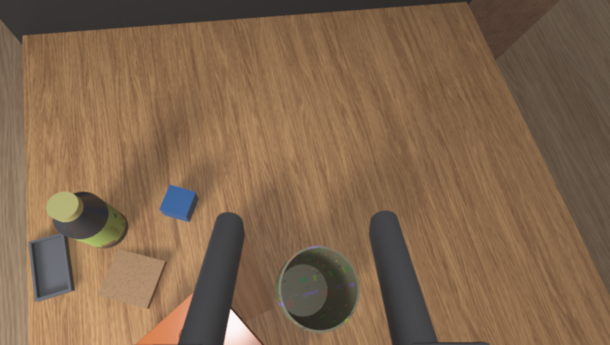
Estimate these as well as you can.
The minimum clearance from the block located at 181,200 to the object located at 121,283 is 6 centimeters.
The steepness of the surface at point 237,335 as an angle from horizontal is 0 deg.
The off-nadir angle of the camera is 22 deg.
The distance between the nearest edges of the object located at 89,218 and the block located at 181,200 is 5 centimeters.
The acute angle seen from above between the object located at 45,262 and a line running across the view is 71 deg.
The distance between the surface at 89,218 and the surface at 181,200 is 12 centimeters.
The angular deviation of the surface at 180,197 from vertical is 90 deg.
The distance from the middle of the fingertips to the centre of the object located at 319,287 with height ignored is 6 centimeters.
